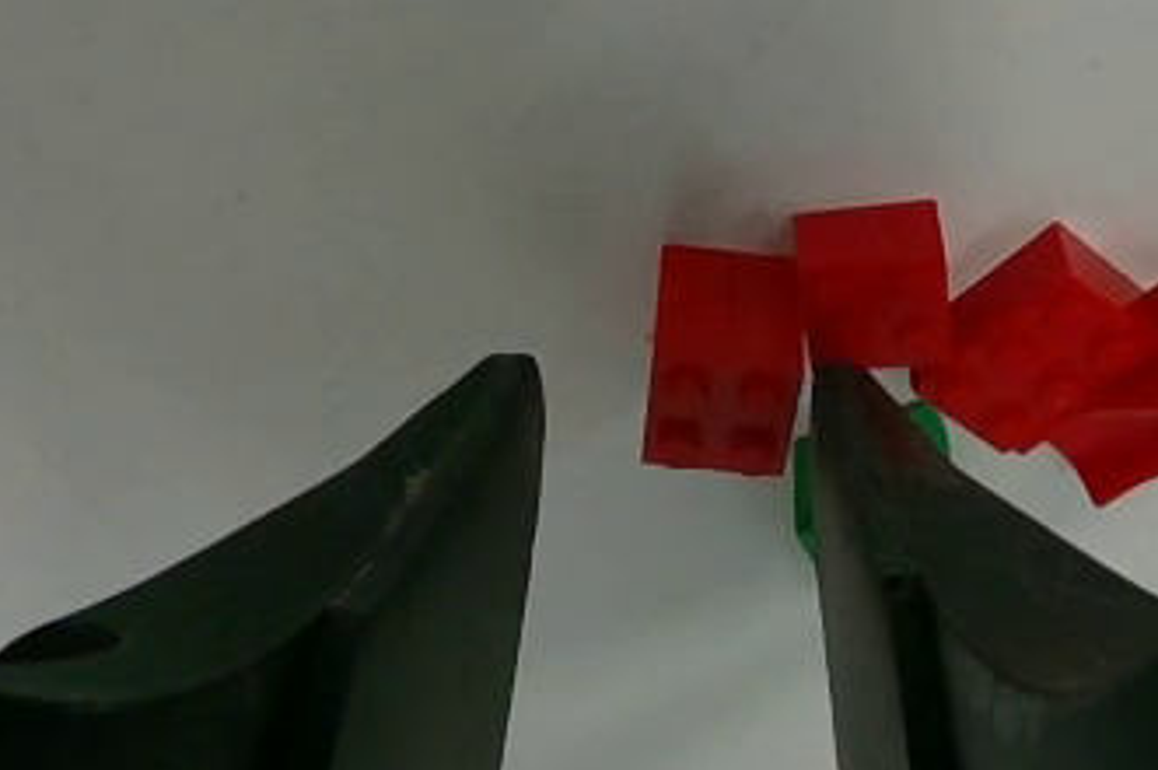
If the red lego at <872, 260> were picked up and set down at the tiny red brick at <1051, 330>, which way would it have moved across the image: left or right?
right
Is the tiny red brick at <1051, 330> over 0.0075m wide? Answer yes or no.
yes
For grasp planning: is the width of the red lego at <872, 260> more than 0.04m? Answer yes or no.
no
